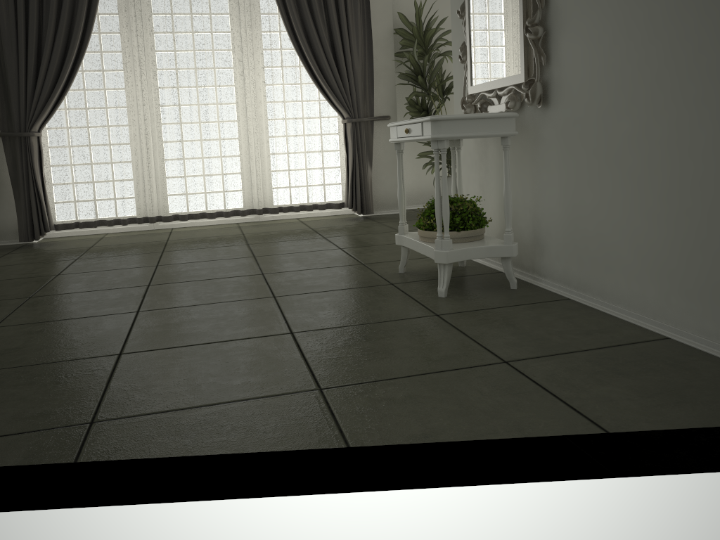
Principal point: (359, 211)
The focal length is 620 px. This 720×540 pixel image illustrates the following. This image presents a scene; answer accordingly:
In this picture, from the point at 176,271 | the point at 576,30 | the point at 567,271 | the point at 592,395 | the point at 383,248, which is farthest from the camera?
the point at 383,248

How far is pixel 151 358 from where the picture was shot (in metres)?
2.14

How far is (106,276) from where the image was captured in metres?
3.68

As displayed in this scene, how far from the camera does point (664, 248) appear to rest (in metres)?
2.10

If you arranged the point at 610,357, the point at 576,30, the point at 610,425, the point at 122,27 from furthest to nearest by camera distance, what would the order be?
1. the point at 122,27
2. the point at 576,30
3. the point at 610,357
4. the point at 610,425

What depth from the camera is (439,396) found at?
169 cm

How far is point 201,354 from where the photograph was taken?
215cm

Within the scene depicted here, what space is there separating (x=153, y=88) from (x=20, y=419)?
4260 millimetres

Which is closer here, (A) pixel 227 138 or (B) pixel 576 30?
(B) pixel 576 30

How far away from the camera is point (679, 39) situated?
1969 millimetres

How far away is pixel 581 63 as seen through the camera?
2483 mm

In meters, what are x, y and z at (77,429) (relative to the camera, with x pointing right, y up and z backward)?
(-0.73, -0.56, -1.60)

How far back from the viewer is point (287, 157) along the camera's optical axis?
5.88m

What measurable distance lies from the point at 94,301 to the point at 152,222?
2618 millimetres

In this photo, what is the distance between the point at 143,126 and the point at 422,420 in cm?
465

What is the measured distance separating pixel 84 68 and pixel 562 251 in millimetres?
4435

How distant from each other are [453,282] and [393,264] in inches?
23.4

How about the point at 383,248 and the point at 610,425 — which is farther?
the point at 383,248

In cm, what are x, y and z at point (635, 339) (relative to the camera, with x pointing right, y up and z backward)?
(92, -43, -208)

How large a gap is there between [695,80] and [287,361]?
1.56m

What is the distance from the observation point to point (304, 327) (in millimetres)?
2420

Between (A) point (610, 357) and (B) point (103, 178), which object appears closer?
(A) point (610, 357)

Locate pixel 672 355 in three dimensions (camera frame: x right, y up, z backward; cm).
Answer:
(96, -44, -191)
